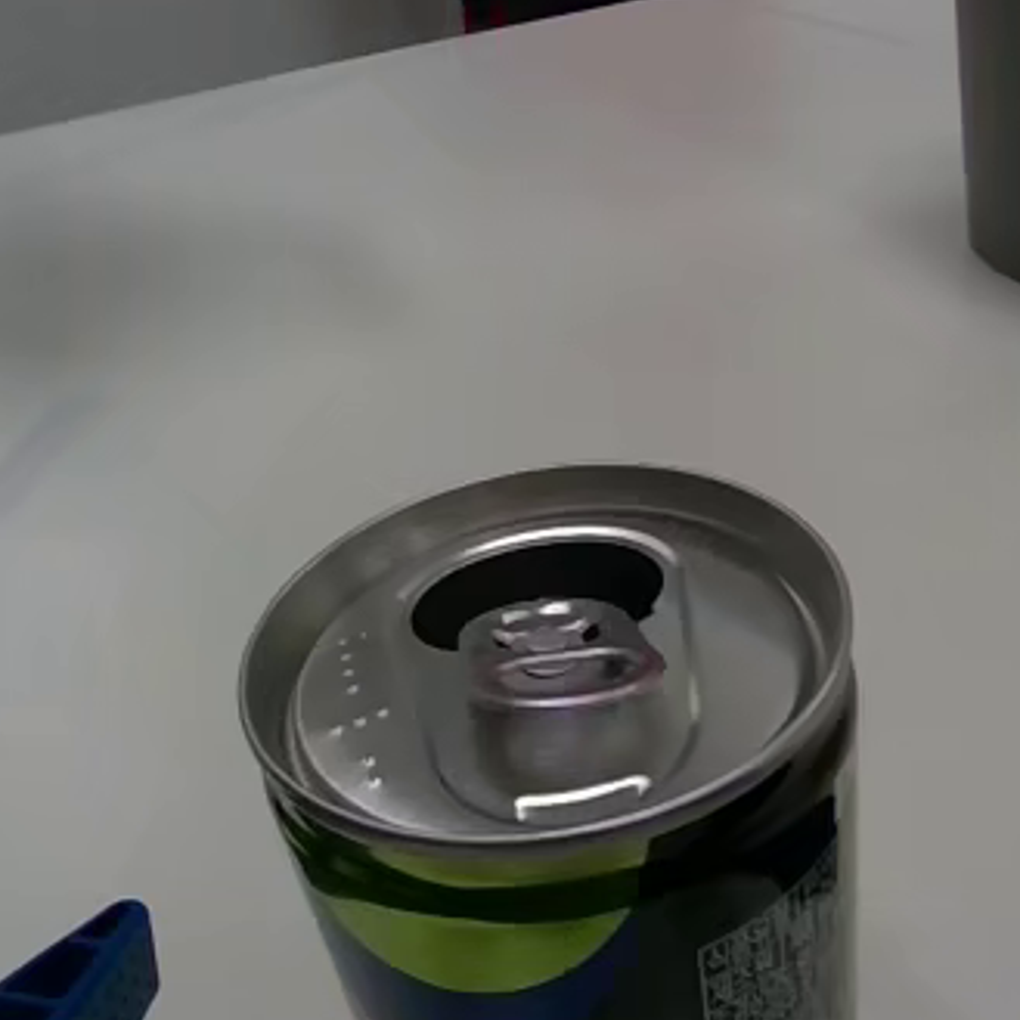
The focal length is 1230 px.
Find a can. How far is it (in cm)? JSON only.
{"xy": [575, 835], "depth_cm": 8.3}
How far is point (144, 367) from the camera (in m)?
0.41
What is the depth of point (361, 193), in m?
0.56
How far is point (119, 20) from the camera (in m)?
1.43
